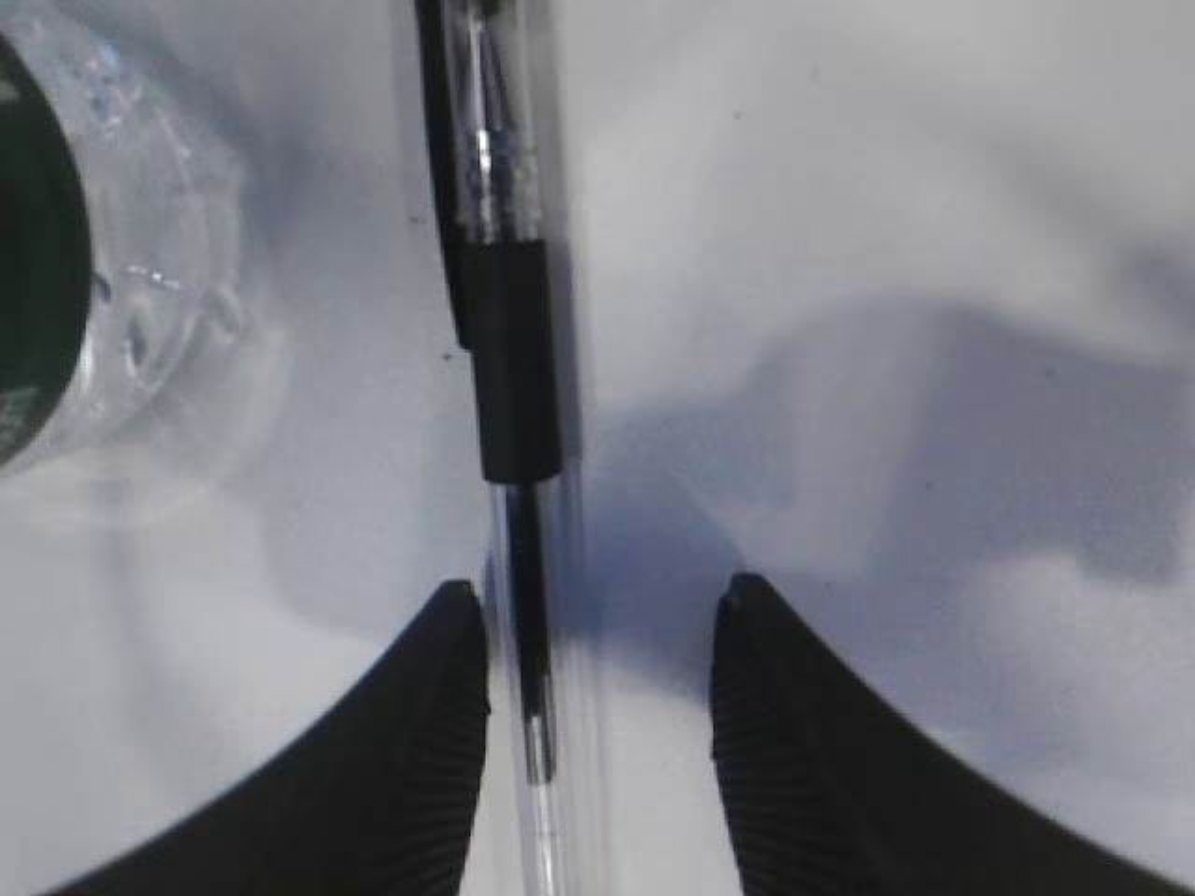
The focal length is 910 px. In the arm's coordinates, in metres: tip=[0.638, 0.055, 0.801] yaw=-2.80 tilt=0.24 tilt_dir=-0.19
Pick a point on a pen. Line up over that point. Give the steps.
Pen: at (471, 38)
Where the gripper would land: (598, 588)
Error right in the picture: about -0.015 m
Error up in the picture: about 0.070 m
Picture right, in the arm's axes = (cos(yaw), sin(yaw)) = (cos(-2.80), sin(-2.80)) = (-0.942, -0.335)
Picture up, in the arm's axes = (-sin(yaw), cos(yaw)) = (0.335, -0.942)
Move = error right * picture right + error up * picture up = -0.015 * (-0.942, -0.335) + 0.070 * (0.335, -0.942) = (0.038, -0.061) m
Target = tip + move = (0.638, 0.055) + (0.038, -0.061) = (0.676, -0.006) m
Length of the move = sqrt(0.038^2 + (-0.061)^2) = 0.072 m
Already lined up (within 0.02 m)? 0.072 >= 0.02, so no
